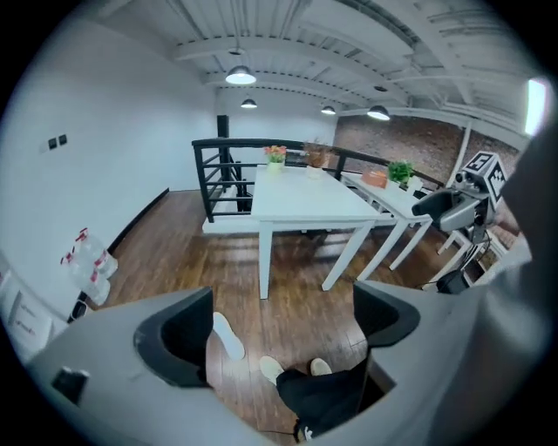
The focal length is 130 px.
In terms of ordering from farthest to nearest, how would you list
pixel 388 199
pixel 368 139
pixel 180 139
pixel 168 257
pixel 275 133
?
pixel 275 133 → pixel 368 139 → pixel 180 139 → pixel 168 257 → pixel 388 199

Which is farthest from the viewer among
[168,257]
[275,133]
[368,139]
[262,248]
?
[275,133]

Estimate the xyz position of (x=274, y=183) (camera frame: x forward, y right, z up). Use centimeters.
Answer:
(77.4, -4.0, 23.3)

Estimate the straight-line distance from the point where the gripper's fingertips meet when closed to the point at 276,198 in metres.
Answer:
0.535

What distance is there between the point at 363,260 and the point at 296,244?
0.826 meters

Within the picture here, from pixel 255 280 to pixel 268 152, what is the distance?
105.4 centimetres

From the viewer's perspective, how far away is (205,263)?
1.173 meters

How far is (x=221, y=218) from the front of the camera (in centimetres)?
164.2

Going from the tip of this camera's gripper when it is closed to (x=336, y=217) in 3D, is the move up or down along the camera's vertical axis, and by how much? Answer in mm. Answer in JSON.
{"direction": "up", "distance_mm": 73}

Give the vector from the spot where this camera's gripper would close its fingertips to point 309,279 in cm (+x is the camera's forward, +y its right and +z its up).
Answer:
(104.2, 25.5, -48.2)

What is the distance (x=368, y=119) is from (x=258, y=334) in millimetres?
6798

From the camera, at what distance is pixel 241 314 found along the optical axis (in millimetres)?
855

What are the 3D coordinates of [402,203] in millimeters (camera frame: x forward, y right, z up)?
(781, 919, 140)

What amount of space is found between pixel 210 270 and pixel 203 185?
2.851ft

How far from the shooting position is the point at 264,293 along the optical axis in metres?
0.911

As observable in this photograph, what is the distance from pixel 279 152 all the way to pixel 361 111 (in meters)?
5.563

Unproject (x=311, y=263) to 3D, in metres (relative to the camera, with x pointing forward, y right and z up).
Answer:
(1.309, 0.320, -0.434)

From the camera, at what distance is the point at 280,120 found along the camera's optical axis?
15.997ft

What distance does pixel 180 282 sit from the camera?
963 mm

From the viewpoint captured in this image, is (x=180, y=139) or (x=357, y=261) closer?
(x=357, y=261)

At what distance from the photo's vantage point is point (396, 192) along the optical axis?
0.971 meters

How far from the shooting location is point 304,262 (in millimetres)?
1312

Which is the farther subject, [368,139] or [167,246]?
[368,139]

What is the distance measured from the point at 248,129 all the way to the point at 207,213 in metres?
5.181

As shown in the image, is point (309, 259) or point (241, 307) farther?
point (309, 259)

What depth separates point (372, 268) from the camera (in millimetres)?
1011

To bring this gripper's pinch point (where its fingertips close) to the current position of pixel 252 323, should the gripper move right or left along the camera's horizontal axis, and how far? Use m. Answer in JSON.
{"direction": "left", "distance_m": 0.215}
